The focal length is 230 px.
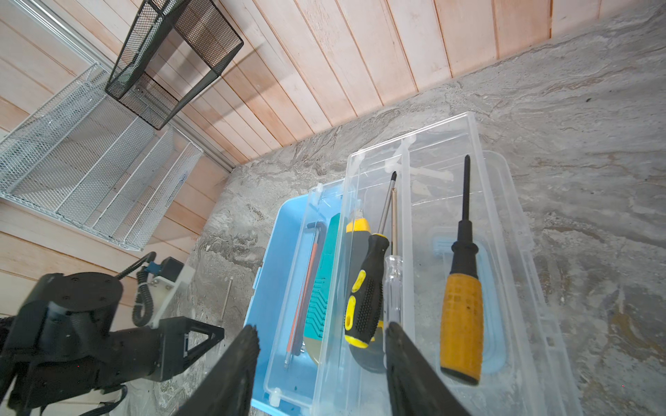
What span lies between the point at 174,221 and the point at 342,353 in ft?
2.51

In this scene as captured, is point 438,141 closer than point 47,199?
Yes

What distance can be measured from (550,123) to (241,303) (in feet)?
1.79

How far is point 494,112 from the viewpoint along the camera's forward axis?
1.111 ft

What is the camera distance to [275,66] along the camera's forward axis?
553 millimetres

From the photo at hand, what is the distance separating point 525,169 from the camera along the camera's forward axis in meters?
0.28

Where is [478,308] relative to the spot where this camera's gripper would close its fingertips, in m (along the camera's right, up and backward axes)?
(0.098, -0.008, -0.045)

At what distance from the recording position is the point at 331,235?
29.8 cm

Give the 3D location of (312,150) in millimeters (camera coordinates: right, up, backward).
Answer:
(-11, 129, -599)

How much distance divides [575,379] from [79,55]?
42.13 inches

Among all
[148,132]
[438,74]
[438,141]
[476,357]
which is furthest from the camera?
[148,132]

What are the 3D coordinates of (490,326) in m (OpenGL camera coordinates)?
(0.167, -0.110, -0.222)

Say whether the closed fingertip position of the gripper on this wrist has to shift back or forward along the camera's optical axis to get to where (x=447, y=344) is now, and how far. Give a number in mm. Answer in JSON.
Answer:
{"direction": "forward", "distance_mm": 41}

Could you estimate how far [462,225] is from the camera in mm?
173

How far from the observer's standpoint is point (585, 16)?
0.34 meters

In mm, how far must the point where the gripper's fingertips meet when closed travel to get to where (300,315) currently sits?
278

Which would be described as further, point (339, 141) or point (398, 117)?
point (339, 141)

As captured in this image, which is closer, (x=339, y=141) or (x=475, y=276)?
(x=475, y=276)

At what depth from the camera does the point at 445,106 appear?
0.40m

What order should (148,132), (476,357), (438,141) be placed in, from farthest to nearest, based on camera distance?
(148,132), (438,141), (476,357)

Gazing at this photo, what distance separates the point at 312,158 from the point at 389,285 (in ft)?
1.43

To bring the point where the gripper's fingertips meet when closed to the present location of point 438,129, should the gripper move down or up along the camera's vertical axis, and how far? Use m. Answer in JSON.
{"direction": "up", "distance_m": 0.117}

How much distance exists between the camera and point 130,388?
542 mm

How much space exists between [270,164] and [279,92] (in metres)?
0.19

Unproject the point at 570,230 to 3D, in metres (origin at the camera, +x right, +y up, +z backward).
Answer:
(0.246, -0.024, -0.225)

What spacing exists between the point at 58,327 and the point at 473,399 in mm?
386

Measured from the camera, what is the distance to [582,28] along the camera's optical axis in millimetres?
324
